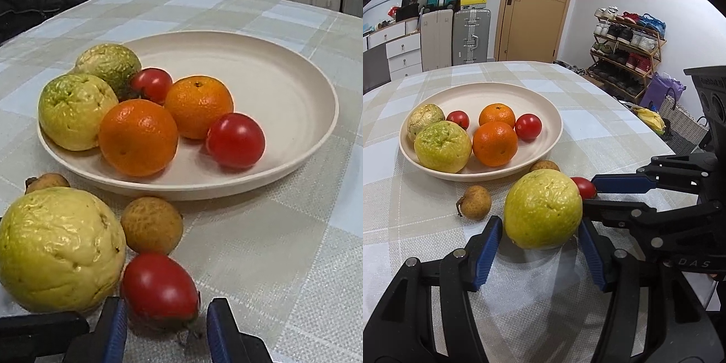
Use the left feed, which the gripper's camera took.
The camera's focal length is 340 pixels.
A gripper closing on the red tomato seen at (159, 287) needs an opening of about 3.0 centimetres.
The red tomato seen at (159, 287) sits 11.8 centimetres from the camera.
A straight line from the red tomato seen at (159, 287) to the yellow-green guava seen at (60, 257) would be 3.6 centimetres long.
